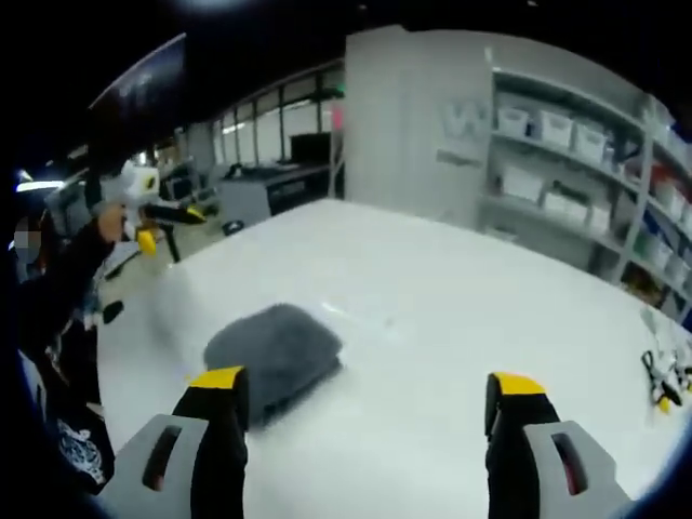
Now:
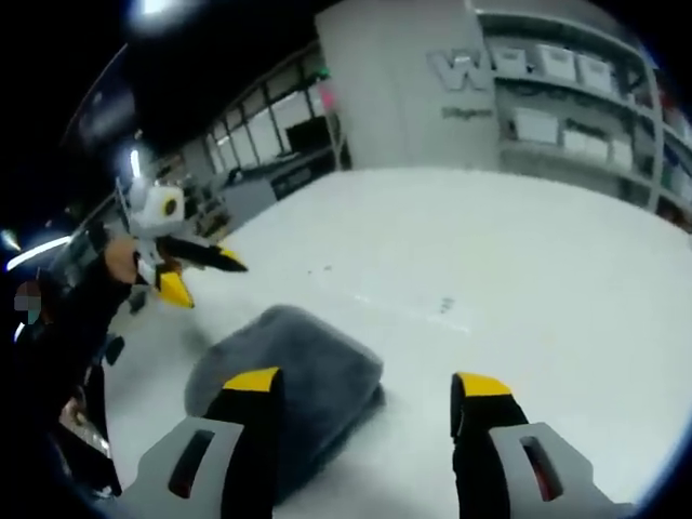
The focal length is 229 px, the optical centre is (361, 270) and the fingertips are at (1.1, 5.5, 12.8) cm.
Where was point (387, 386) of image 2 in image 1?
[343, 361]
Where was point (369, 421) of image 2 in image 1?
[332, 376]
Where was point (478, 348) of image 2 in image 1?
[404, 354]
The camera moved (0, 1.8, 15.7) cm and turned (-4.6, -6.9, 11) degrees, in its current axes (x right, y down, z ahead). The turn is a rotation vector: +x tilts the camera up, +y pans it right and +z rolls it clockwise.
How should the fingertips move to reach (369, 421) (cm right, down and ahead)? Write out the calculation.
In image 1: (332, 376)
Lens distortion: too large to triangulate
Estimated depth ~ 17.4 cm
Right of the camera ~ 0.6 cm
Down from the camera ~ 13.5 cm
Offset = (right, down, depth) - fingertips = (0.6, 13.5, 17.4) - (1.1, 5.5, 12.8) = (-0.5, 8.0, 4.6) cm
Between the fingers? no
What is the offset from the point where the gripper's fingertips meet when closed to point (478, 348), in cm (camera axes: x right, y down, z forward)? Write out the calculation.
In image 1: (404, 354)
Lens distortion: too large to triangulate
Estimated depth ~ 20.3 cm
Right of the camera ~ 11.9 cm
Down from the camera ~ 8.0 cm
Offset = (right, down, depth) - fingertips = (11.9, 8.0, 20.3) - (1.1, 5.5, 12.8) = (10.8, 2.5, 7.5) cm
Between the fingers? no
